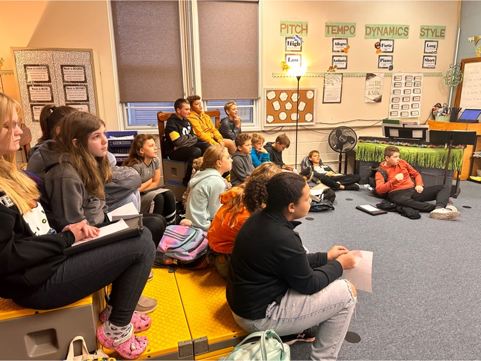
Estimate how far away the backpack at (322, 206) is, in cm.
401.6
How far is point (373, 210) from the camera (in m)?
3.895
